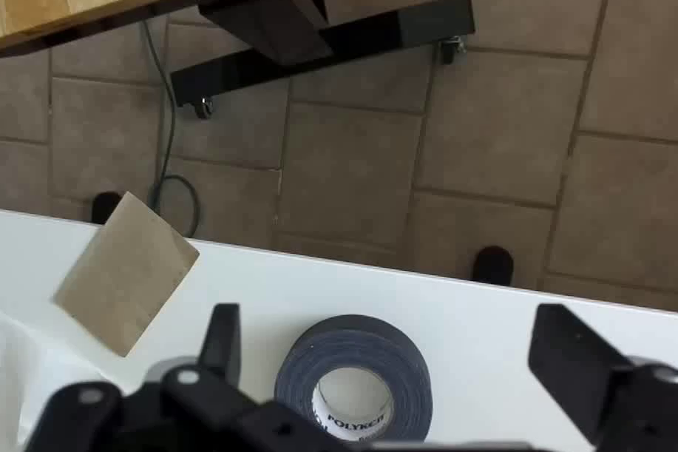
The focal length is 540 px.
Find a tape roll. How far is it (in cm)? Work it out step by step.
Position in the image: (407, 387)
Opposite edges: (276, 378), (429, 378)
Span in the image = 429 - 276 = 153 px
Actual span ≈ 14.8 cm
Distance = focal length · actual span / span in the image = 540 · 14.8 / 153 = 52.2 cm
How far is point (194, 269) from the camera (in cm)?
57.6
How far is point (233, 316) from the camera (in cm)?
14.8
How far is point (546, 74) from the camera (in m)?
1.198
